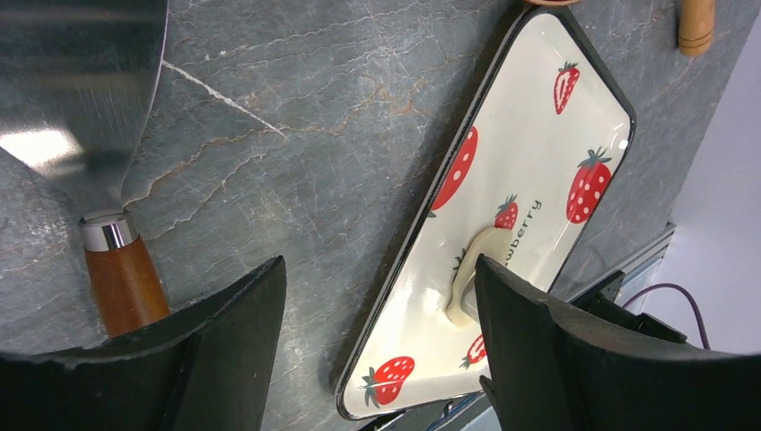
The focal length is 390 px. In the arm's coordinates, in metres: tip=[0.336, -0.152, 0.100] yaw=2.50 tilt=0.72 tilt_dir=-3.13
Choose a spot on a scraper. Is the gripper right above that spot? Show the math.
Scraper: pixel (81, 90)
Spot straight below the gripper: (288, 190)
Error right in the image: about -0.077 m
Error up in the image: about 0.062 m
Image right, in the arm's axes = (cos(yaw), sin(yaw)) = (cos(2.50), sin(2.50)) = (-0.801, 0.598)
Image up, in the arm's axes = (-sin(yaw), cos(yaw)) = (-0.598, -0.801)
Move = error right * image right + error up * image up = -0.077 * (-0.801, 0.598) + 0.062 * (-0.598, -0.801) = (0.025, -0.096) m
Target = tip + move = (0.336, -0.152) + (0.025, -0.096) = (0.361, -0.248) m
Length of the move = sqrt(0.025^2 + (-0.096)^2) = 0.099 m
Lined up (within 0.02 m)? 0.099 >= 0.02, so no
